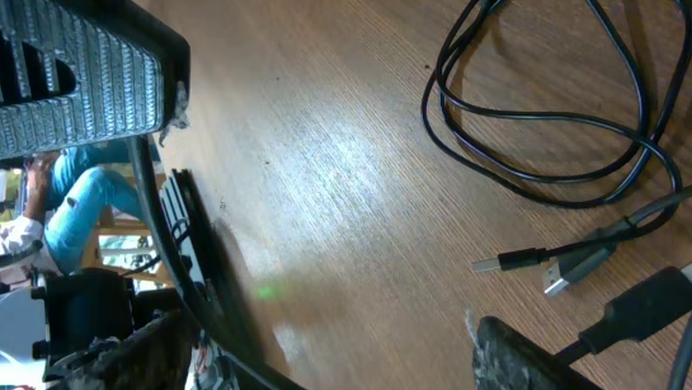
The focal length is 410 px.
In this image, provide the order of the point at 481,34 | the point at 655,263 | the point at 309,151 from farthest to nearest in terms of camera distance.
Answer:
the point at 309,151, the point at 481,34, the point at 655,263

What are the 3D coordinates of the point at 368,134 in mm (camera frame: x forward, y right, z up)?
(300, 17, 45)

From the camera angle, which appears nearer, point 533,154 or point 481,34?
point 533,154

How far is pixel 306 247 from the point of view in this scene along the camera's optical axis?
0.350 m

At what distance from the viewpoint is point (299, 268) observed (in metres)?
0.356

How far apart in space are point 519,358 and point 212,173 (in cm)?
45.9

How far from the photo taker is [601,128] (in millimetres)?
190

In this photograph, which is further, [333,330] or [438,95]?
[333,330]

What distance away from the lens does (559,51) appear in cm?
20.4

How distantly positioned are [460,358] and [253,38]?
35.9cm

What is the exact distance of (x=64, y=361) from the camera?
1.020ft

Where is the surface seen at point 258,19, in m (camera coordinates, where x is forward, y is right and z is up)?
(0.422, -0.092, 0.184)

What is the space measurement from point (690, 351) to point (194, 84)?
1.783 feet

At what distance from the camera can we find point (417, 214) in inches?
10.47

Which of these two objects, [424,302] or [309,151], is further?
[309,151]

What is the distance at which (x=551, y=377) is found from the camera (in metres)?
0.066

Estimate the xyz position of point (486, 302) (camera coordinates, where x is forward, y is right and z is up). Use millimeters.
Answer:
(229, 77, -59)

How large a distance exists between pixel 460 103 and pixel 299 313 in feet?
0.718

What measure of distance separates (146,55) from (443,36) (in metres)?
0.221

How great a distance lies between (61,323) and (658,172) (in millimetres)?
402

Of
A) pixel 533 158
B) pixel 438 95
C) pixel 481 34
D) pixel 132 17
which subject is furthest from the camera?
pixel 438 95

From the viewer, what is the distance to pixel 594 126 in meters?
0.192

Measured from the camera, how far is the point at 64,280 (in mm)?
342
